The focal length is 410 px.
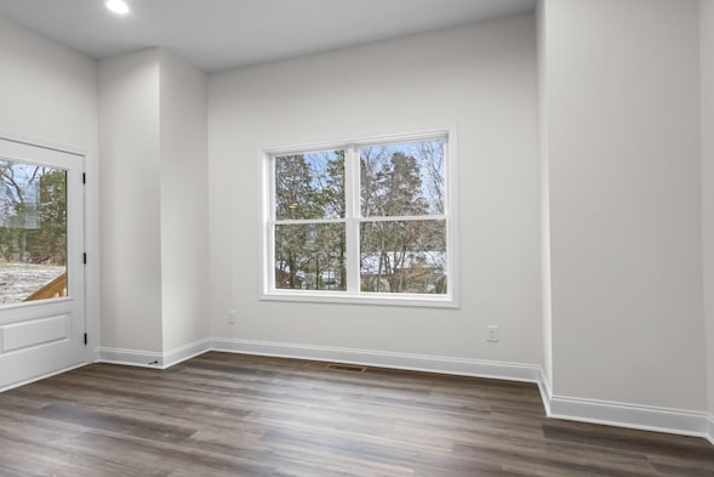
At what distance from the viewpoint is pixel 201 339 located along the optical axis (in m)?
4.39

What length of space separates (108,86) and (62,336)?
2.50m

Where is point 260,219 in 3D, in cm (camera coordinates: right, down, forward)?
(-102, -20, 430)

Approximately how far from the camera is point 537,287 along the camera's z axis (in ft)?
11.2

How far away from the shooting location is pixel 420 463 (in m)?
2.18

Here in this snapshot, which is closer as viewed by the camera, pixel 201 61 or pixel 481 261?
pixel 481 261

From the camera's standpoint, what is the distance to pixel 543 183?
3.06m

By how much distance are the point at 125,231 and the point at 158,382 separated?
1547 mm

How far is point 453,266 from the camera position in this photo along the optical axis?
12.0 ft

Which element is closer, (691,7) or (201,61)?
(691,7)

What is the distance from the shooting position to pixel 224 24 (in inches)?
140

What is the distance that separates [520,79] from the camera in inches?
136

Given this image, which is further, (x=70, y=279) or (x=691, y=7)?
(x=70, y=279)

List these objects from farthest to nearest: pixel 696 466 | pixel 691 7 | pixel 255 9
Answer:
1. pixel 255 9
2. pixel 691 7
3. pixel 696 466

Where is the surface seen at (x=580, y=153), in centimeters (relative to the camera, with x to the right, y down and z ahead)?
(144, -55, 268)

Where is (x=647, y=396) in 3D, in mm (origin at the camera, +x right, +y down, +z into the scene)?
(1790, 971, 2569)

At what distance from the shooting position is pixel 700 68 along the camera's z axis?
249 cm

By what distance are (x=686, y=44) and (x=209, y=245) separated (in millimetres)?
4308

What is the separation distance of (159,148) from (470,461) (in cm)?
365

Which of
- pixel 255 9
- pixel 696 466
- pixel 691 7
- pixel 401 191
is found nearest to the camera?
pixel 696 466

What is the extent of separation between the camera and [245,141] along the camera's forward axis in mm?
4361

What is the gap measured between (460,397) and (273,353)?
200cm

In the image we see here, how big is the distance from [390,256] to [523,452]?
205cm
